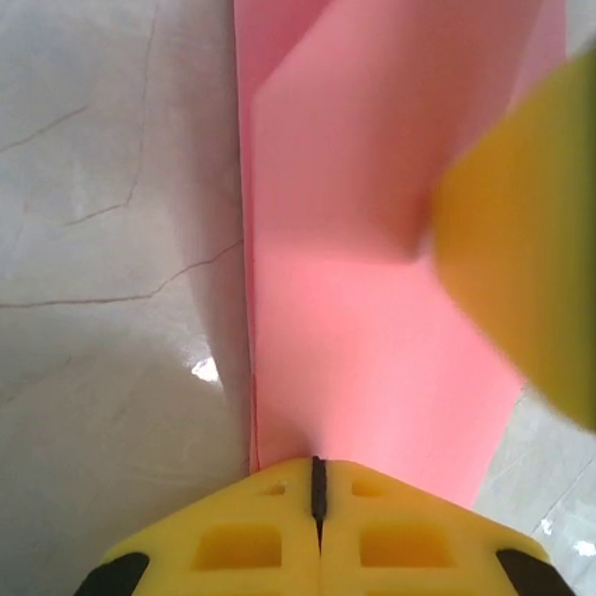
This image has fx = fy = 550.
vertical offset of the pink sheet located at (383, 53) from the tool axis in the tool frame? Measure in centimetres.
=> Up: 6.7cm.
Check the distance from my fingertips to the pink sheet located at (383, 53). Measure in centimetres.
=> 7.3cm.
